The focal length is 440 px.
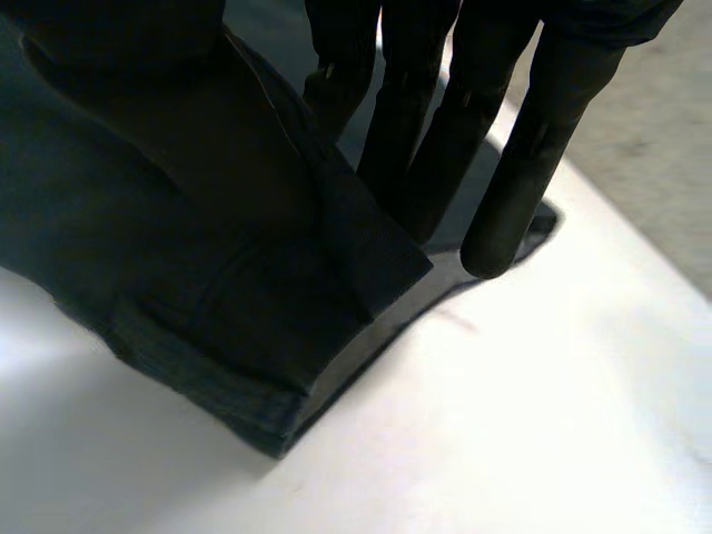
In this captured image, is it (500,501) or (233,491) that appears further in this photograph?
(500,501)

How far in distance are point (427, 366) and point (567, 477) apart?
0.094 m

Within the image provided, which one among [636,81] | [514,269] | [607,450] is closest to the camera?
[607,450]

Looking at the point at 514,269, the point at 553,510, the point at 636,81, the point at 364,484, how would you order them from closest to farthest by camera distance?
the point at 364,484 → the point at 553,510 → the point at 514,269 → the point at 636,81

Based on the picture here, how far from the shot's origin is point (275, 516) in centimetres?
14.3

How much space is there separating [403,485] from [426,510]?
13 millimetres

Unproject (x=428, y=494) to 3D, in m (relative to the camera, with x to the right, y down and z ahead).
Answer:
(0.031, 0.093, 0.176)

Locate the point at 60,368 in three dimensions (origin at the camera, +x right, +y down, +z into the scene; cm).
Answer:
(-9.4, 3.4, 14.1)

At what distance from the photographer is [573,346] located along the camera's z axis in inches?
12.10

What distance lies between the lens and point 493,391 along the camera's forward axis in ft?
0.769

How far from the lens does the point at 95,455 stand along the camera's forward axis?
0.131 meters

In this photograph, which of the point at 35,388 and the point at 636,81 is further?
the point at 636,81

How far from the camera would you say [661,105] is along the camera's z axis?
1.872ft

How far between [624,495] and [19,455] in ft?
0.924

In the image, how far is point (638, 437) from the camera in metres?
0.281

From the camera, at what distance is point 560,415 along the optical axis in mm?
251

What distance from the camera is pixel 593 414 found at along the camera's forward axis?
27.0 cm

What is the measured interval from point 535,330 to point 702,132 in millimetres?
467

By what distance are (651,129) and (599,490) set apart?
1.763ft

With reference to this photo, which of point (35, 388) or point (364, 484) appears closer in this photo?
point (35, 388)

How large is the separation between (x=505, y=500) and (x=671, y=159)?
0.582m

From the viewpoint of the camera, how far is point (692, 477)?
0.286 metres

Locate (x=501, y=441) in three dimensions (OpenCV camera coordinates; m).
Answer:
(0.073, 0.088, 0.215)
